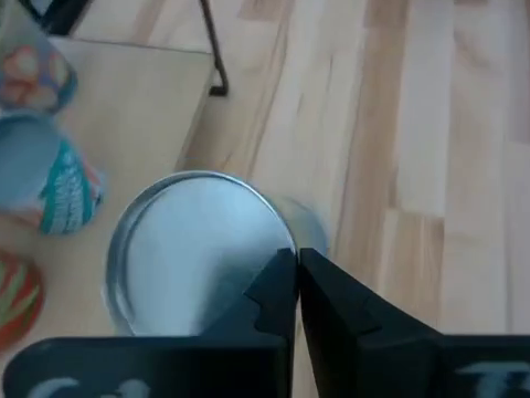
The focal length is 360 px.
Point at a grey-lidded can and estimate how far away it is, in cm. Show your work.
Position in the image: (22, 175)
Opposite edges: (15, 214), (51, 119)
Size in pixels = √((51 − 15)² + (214 − 119)²) = 102 px
Actual size ≈ 6.2 cm
Distance = focal length × actual size / size in pixels = 360 × 6.2 / 102 = 21.9 cm
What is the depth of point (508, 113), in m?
0.307
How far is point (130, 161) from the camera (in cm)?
27.1
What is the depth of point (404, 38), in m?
0.348
